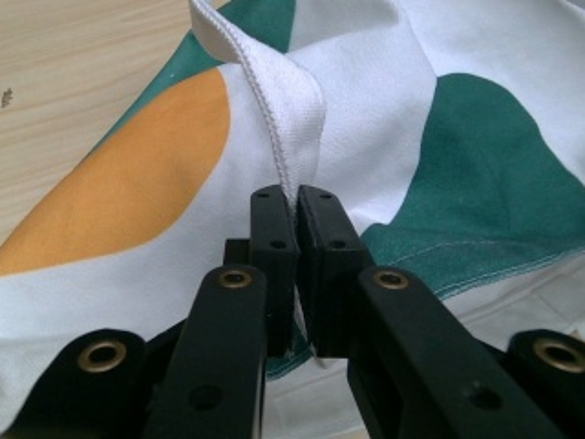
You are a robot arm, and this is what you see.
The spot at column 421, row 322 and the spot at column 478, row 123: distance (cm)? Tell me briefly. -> The spot at column 421, row 322 and the spot at column 478, row 123 are 18.3cm apart.
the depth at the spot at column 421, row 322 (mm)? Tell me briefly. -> From the lens, the spot at column 421, row 322 is about 66mm away.
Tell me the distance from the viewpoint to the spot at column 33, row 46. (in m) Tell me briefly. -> The camera is separated from the spot at column 33, row 46 by 0.263m.
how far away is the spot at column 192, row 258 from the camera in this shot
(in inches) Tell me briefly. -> The spot at column 192, row 258 lies at roughly 6.9in from the camera.
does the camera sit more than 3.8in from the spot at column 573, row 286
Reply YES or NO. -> YES
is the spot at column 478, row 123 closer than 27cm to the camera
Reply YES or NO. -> YES
